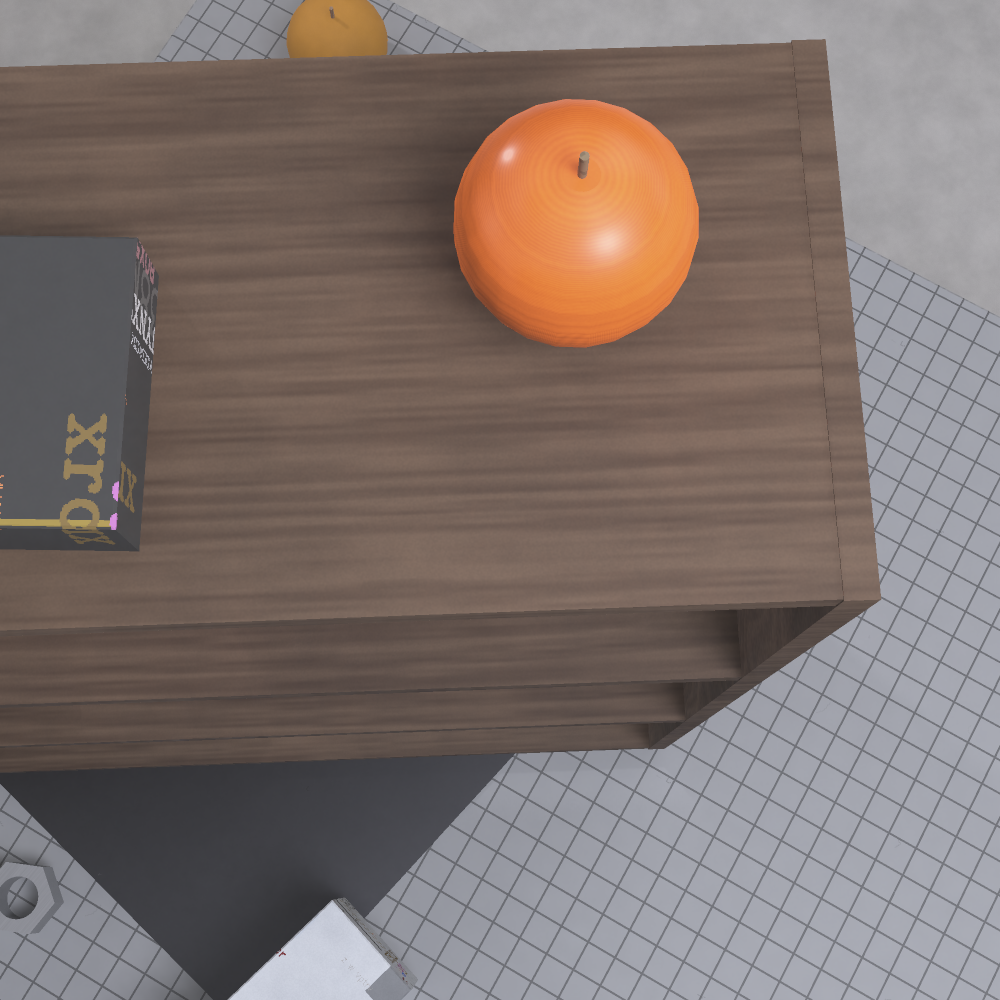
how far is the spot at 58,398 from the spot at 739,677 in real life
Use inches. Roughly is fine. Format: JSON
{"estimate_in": 12}

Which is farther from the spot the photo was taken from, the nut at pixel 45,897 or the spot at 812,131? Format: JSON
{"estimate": "nut at pixel 45,897"}

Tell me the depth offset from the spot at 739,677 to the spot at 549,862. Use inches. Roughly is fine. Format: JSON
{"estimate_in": 13}

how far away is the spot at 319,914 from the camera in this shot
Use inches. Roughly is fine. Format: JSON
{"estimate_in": 33}

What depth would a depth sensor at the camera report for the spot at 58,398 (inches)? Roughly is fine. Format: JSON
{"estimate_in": 16}

